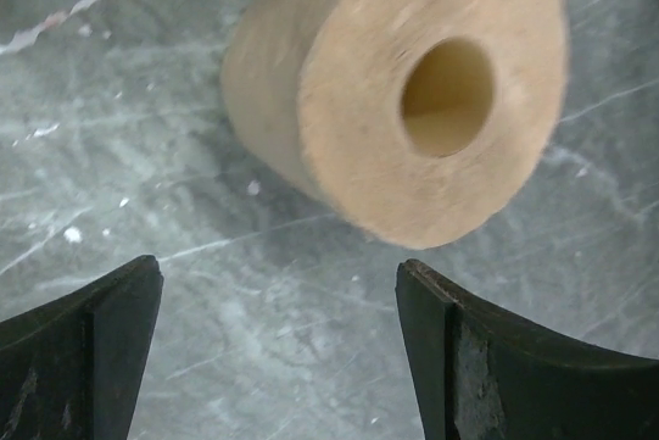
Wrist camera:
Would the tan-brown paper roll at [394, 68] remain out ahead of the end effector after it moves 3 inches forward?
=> No
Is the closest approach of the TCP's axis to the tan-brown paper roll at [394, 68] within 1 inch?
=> No
